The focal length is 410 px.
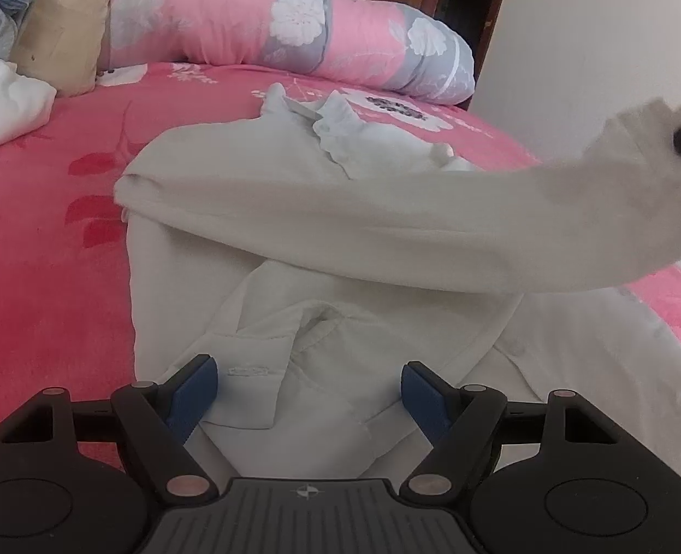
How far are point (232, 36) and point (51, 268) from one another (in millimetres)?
596

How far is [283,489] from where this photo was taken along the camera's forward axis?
0.06 m

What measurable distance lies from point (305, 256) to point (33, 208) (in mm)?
198

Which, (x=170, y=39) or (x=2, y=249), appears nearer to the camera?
(x=2, y=249)

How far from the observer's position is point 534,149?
164.3cm

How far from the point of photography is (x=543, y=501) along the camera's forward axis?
5.4 centimetres

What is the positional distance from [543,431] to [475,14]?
2.92 meters

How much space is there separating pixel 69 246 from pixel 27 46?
1.383 ft

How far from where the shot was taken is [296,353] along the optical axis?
0.527ft

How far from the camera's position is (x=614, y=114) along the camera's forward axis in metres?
1.24

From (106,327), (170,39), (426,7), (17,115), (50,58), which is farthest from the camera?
(426,7)

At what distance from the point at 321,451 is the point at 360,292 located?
8.6 cm

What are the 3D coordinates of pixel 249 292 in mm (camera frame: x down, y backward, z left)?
(7, -184, 41)

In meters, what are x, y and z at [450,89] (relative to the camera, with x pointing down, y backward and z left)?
(-0.460, -0.912, -0.278)

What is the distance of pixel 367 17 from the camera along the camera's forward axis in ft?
2.38

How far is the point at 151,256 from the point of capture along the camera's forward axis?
0.647 ft

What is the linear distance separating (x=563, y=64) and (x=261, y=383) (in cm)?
189.7

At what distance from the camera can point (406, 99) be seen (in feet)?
3.01

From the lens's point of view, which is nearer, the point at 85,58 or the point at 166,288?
the point at 166,288

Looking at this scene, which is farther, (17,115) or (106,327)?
(17,115)

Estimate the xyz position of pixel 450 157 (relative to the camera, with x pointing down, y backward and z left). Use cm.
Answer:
(-14.7, -48.2, -13.9)

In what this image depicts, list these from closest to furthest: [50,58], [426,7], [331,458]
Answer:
[331,458], [50,58], [426,7]

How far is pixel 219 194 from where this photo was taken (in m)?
0.21
